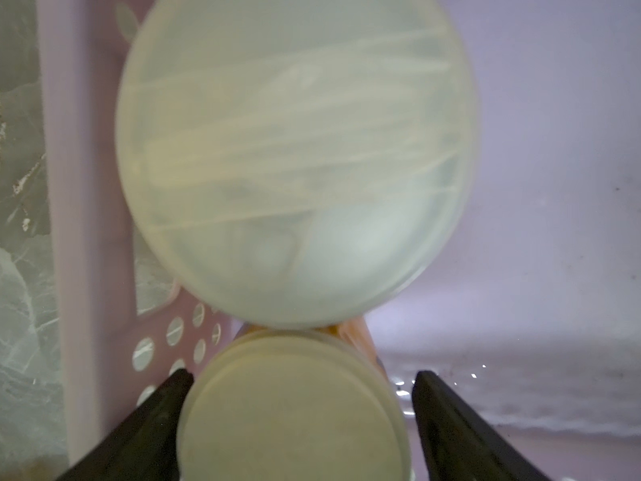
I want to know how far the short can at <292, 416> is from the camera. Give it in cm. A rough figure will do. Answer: 7 cm.
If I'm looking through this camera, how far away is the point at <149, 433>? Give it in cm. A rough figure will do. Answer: 7 cm.
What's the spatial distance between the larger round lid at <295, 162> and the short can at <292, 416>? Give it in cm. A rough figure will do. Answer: 6 cm.
